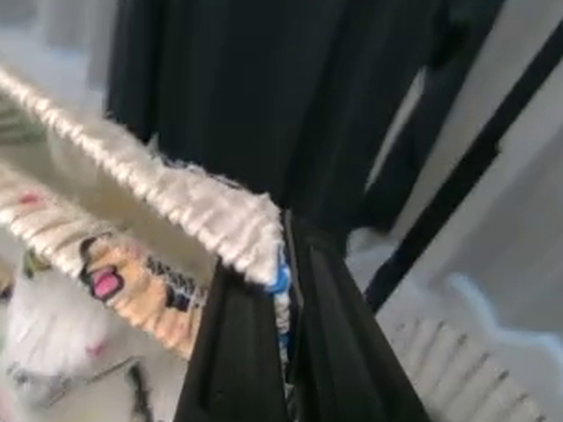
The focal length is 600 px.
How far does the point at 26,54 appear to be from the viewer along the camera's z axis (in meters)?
1.607

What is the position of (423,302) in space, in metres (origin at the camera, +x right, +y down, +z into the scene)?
(0.332, 0.220, 1.449)

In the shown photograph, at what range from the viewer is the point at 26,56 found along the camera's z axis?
5.264 feet

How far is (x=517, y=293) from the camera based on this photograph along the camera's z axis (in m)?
1.411

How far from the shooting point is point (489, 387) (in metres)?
0.803

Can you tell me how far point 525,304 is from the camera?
1.418 meters

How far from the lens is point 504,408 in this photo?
0.793 meters

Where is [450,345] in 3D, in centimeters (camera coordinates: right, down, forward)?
(22.7, 18.3, 82.5)

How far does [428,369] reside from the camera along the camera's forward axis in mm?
859

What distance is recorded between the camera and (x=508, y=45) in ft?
3.656

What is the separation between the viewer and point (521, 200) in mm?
1265
